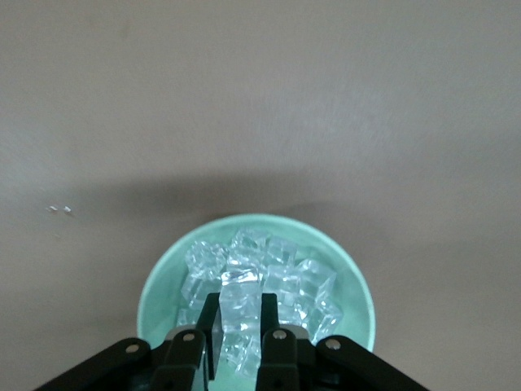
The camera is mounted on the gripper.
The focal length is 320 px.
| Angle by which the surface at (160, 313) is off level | 66° |
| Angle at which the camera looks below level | 84° |
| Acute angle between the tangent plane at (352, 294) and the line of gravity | 23° |
